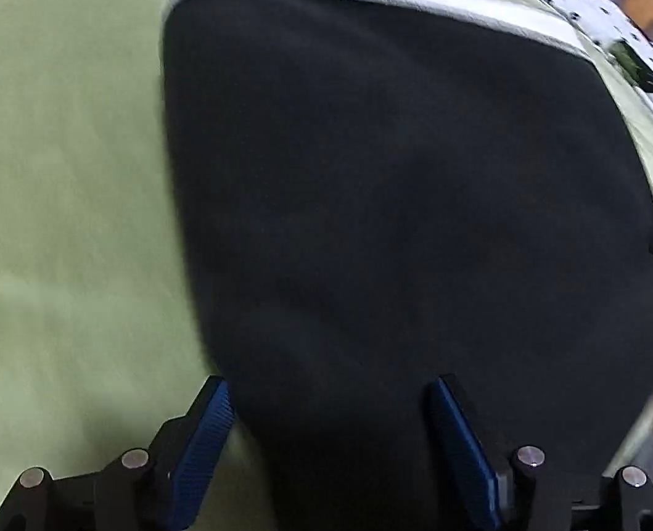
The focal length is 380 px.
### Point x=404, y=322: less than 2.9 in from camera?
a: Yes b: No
b

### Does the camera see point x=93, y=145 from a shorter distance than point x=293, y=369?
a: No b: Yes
a

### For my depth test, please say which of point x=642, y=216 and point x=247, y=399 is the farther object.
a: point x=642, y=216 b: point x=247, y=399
a

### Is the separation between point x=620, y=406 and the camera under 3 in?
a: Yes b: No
b

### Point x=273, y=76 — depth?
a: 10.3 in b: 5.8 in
b

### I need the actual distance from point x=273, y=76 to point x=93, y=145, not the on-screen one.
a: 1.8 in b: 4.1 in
b

